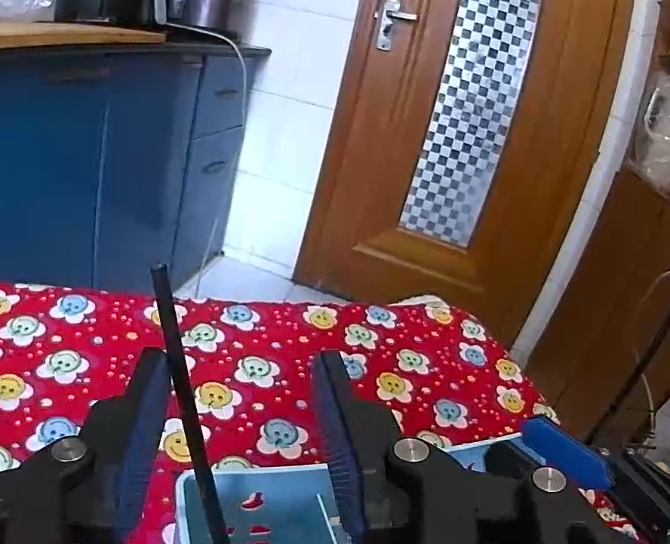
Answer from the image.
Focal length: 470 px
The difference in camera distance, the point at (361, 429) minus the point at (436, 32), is -119 centimeters.
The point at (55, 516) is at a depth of 6 centimeters.
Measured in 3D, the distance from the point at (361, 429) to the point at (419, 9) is 145 centimeters.
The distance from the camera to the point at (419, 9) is 126 centimeters.
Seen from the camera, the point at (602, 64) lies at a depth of 121 centimeters.
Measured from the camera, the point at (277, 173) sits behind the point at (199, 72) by 52 centimeters.
